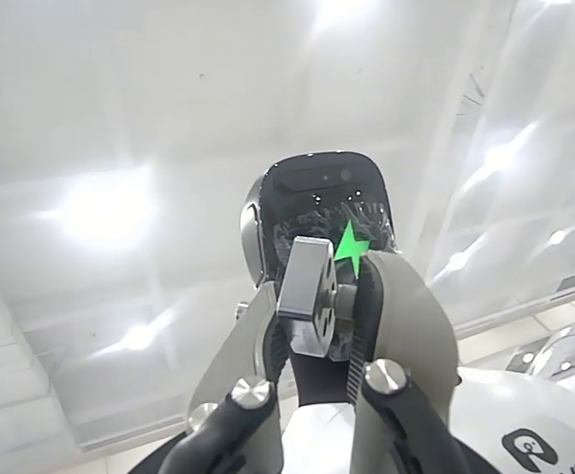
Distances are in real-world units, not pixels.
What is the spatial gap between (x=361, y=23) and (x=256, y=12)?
0.778 m

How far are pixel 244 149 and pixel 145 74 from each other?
89.7 cm

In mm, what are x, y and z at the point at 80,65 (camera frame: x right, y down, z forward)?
(-1393, -1188, 2959)

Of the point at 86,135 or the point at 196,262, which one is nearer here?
the point at 86,135

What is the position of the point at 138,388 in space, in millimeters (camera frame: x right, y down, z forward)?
(-1574, 1614, 4362)

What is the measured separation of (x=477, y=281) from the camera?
4859 millimetres

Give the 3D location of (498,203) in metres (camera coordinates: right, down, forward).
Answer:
(2.277, -0.377, 4.280)

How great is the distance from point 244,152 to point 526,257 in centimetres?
367.7

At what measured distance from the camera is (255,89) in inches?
127.61

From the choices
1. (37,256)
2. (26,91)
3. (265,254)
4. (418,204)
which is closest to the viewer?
(265,254)

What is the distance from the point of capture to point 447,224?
422.9 cm

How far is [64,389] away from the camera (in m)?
4.138

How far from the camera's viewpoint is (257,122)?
3.370 metres

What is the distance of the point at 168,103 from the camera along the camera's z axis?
317.5 centimetres

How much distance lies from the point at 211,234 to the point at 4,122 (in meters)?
1.740

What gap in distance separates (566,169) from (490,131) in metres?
1.183

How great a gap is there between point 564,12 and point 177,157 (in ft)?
10.982

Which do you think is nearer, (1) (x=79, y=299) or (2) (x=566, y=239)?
(1) (x=79, y=299)

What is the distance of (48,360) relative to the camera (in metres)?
3.949

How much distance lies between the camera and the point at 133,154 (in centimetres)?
330.0

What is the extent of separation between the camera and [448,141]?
147.45 inches

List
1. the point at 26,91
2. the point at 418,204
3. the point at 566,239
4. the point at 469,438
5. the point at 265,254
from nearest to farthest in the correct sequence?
the point at 469,438, the point at 265,254, the point at 26,91, the point at 418,204, the point at 566,239

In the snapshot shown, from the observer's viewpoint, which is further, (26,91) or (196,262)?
(196,262)
